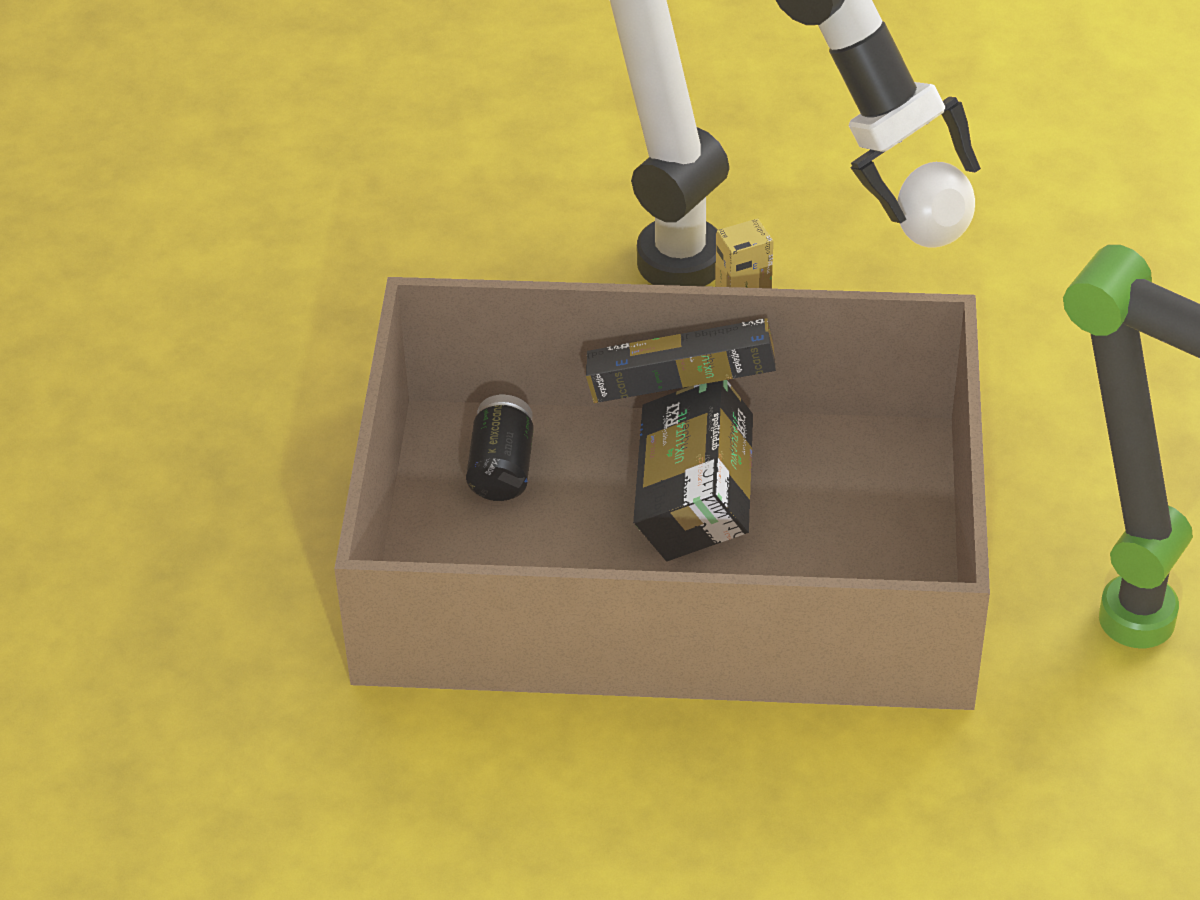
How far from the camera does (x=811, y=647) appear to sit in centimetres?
245.2

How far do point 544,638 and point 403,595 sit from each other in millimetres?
141

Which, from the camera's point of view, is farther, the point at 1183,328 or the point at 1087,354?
the point at 1087,354

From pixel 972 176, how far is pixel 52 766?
1.27 metres

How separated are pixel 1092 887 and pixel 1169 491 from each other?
50.6cm

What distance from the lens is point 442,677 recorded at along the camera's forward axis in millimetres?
2521

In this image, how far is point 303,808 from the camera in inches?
95.98

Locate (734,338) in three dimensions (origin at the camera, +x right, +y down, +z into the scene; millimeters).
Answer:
(136, -113, 2652)

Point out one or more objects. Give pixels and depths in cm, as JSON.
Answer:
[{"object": "bowl", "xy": [936, 204], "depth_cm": 261.2}]

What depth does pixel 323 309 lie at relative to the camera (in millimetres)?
2912

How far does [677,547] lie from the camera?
8.596ft

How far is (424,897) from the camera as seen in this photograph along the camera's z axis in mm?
2367

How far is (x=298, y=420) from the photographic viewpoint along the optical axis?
279.2 centimetres

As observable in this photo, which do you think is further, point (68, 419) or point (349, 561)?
point (68, 419)

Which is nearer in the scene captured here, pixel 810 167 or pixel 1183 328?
pixel 1183 328

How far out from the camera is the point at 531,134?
311.7cm

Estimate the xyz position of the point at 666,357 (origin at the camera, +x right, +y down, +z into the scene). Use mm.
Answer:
(67, -94, 2654)

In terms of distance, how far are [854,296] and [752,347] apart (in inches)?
4.68
